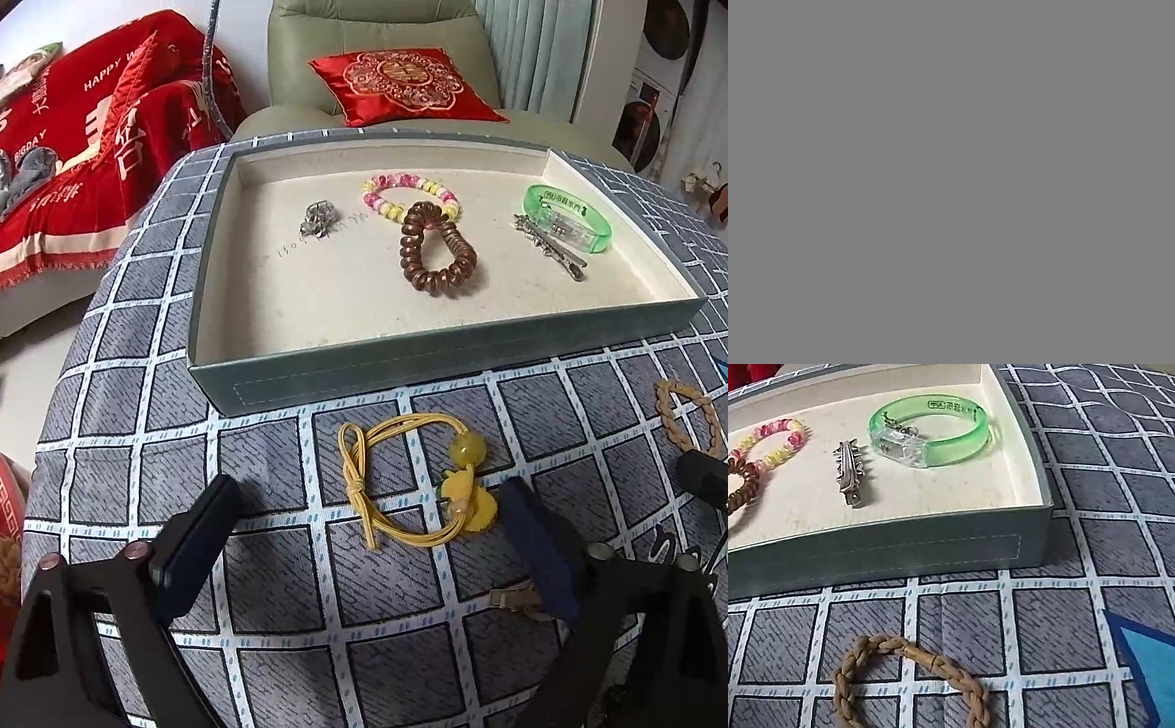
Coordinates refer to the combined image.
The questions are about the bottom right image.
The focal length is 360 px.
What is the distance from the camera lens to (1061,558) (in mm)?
157

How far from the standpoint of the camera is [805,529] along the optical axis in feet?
0.584

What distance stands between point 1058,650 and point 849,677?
7.9 cm

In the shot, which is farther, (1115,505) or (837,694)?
(1115,505)

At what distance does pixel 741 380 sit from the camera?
68.7 centimetres

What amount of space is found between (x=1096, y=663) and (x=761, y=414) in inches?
12.91

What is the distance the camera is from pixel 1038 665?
4.90 inches

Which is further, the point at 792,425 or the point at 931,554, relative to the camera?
the point at 792,425

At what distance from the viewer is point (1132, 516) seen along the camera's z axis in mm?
176

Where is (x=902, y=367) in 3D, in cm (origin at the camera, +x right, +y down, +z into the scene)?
(-3.9, -15.2, 27.5)

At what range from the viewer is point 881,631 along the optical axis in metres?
0.138

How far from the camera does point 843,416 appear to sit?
26.3 cm

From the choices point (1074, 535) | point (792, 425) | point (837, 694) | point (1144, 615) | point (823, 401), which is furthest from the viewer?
point (823, 401)

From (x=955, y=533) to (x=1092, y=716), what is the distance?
0.084 meters

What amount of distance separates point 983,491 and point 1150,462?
0.121 meters

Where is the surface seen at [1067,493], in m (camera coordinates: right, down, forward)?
(0.062, -0.031, 0.188)

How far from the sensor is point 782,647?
13.6 cm

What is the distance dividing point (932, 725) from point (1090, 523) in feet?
0.402

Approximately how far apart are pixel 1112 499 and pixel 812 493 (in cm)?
16.7

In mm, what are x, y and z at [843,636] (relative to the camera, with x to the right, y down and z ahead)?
(-44, 35, 138)

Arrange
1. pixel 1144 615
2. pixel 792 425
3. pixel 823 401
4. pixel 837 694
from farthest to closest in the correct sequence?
pixel 823 401 > pixel 792 425 > pixel 1144 615 > pixel 837 694

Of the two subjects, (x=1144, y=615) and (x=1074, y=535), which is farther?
(x=1074, y=535)

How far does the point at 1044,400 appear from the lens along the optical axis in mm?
268
